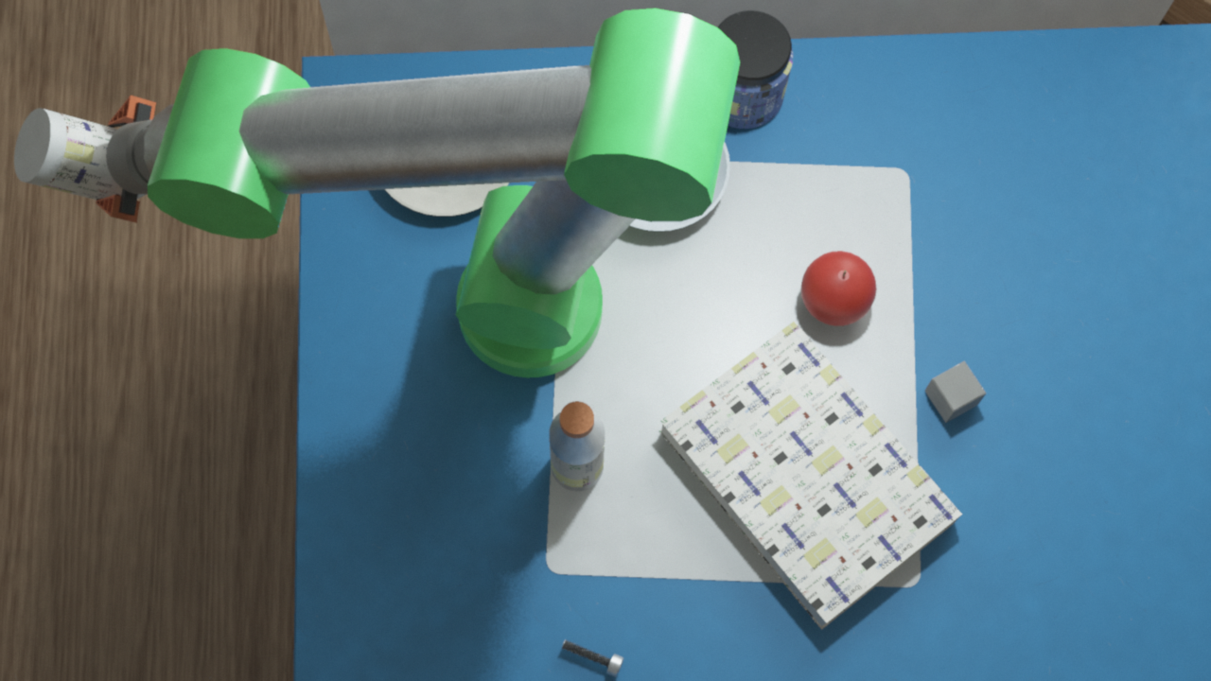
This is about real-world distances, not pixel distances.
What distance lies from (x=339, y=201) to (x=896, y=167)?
565mm

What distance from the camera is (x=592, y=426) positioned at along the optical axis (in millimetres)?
1462

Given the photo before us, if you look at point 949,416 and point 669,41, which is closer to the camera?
point 669,41

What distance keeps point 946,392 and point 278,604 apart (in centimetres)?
111.2

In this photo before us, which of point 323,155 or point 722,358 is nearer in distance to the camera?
point 323,155

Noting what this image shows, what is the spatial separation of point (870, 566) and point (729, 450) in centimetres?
16.7

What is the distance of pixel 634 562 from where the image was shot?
1.574 m

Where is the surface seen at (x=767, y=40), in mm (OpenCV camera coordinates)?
(158, -293, 1647)

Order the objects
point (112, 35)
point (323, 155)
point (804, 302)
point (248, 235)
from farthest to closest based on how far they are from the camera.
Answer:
point (112, 35), point (804, 302), point (248, 235), point (323, 155)

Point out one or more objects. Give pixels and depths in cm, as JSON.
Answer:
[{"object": "book", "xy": [808, 473], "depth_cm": 157.1}, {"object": "bottle", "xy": [65, 155], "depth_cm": 146.5}]

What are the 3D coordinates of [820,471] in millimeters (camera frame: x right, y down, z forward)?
(200, 122, 1572)

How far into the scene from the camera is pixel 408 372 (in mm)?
1635

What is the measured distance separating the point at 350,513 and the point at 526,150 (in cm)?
50.1

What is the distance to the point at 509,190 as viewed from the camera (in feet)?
5.023

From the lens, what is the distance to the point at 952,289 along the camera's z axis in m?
1.672

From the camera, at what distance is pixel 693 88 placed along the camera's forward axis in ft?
3.890

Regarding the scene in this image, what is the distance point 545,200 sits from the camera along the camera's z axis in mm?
1355

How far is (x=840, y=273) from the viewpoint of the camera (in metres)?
1.603
